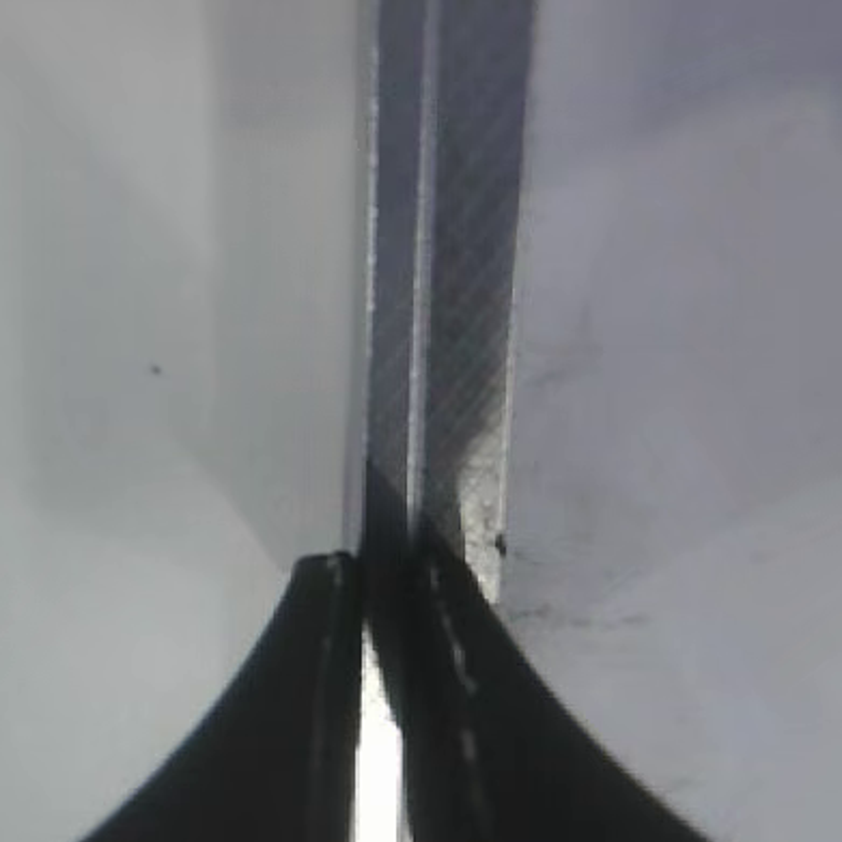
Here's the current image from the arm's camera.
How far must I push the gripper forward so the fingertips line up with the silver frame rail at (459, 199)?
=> 1 cm.
